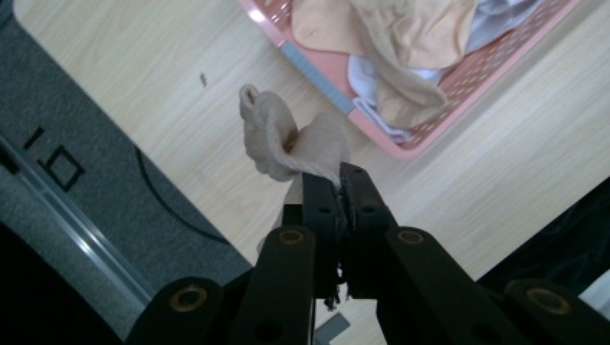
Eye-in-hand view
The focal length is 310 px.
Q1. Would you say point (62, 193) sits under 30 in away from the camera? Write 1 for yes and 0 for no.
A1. 0

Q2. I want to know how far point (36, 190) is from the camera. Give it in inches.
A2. ~41.5 in.

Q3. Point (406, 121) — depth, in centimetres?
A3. ~29.5 cm.

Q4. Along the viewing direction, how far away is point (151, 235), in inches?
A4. ~41.3 in.

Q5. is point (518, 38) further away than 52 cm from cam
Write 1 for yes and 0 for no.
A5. 0

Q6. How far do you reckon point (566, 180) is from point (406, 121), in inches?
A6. ~7.9 in.

